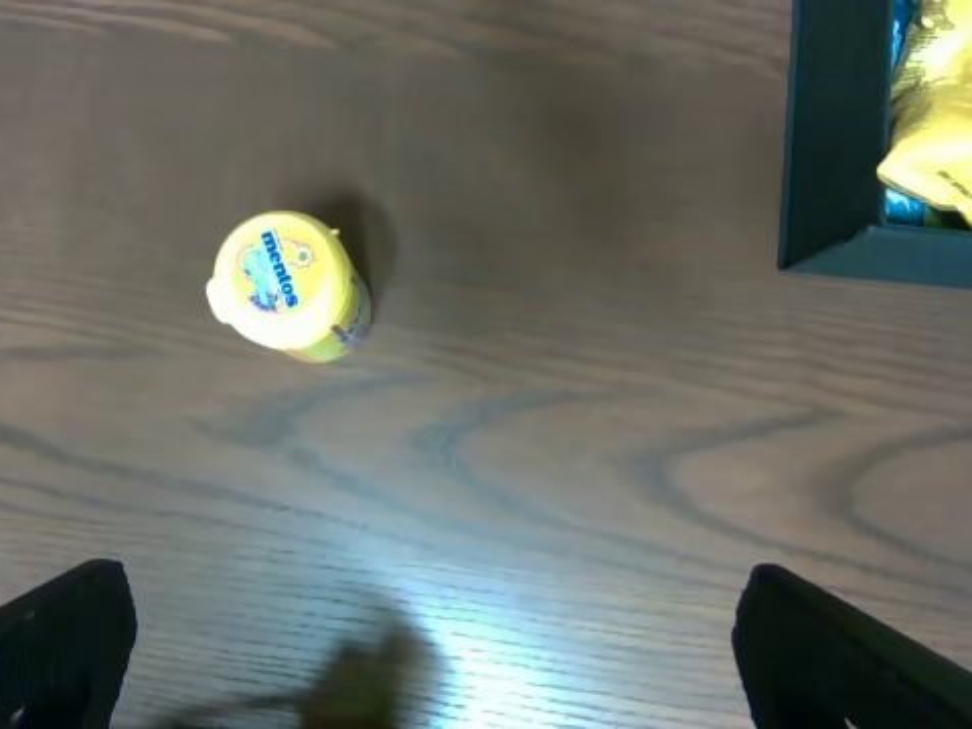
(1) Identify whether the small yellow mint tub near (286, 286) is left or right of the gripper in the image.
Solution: From what I can see, left.
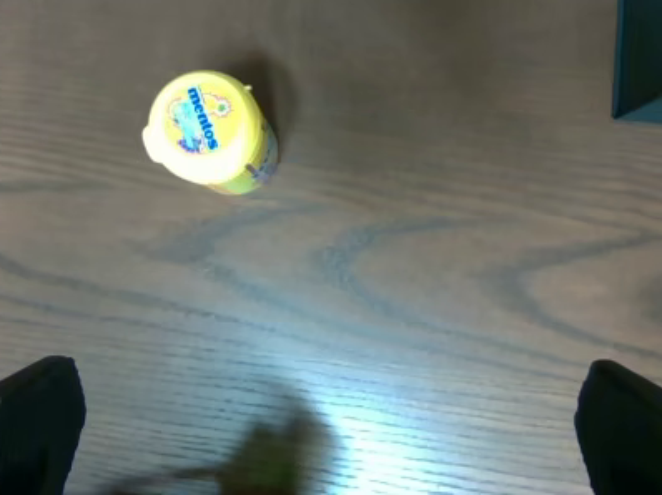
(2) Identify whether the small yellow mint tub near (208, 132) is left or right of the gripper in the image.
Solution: From what I can see, left.
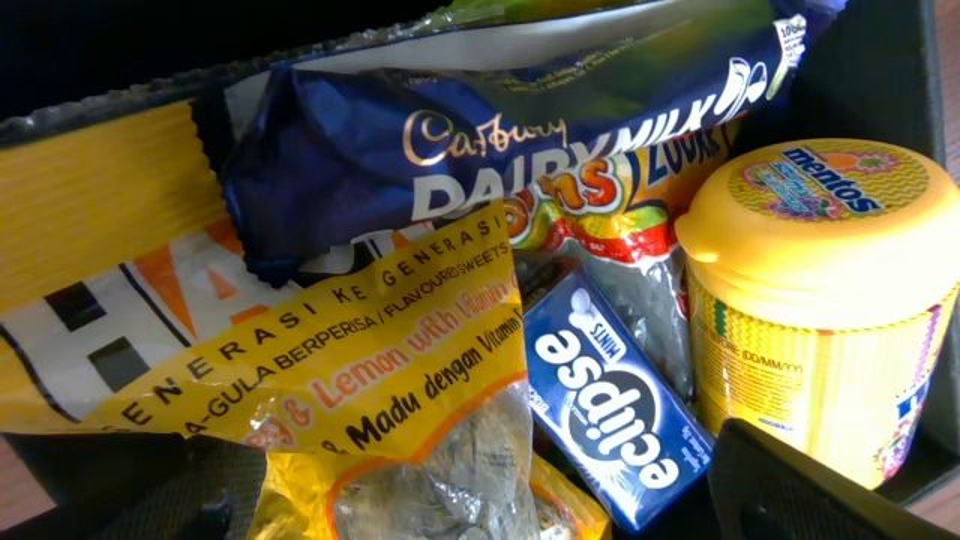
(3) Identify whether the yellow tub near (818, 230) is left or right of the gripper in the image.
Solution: From what I can see, right.
